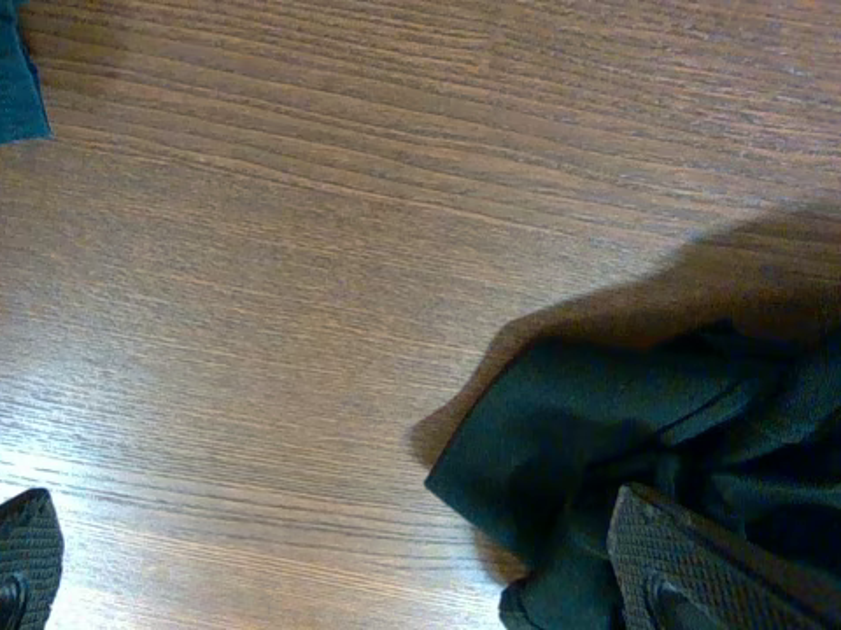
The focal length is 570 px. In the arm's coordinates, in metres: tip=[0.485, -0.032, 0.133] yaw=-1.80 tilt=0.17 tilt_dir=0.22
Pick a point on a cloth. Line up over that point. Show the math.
Cloth: at (736, 420)
Where the gripper would land: (362, 295)
Error right in the image ≈ 0.135 m
Error up in the image ≈ -0.034 m
Image right, in the arm's axes = (cos(yaw), sin(yaw)) = (cos(-1.80), sin(-1.80)) = (-0.227, -0.974)
Image up, in the arm's axes = (-sin(yaw), cos(yaw)) = (0.974, -0.227)
Move = error right × image right + error up × image up = 0.135 × (-0.227, -0.974) + (-0.034) × (0.974, -0.227) = (-0.064, -0.124) m
Target = tip + move = (0.485, -0.032) + (-0.064, -0.124) = (0.421, -0.156) m
Distance to move = √((-0.064)² + (-0.124)²) = 0.140 m
Lined up to begin with (within 0.02 m)? 0.140 ≥ 0.02, so no
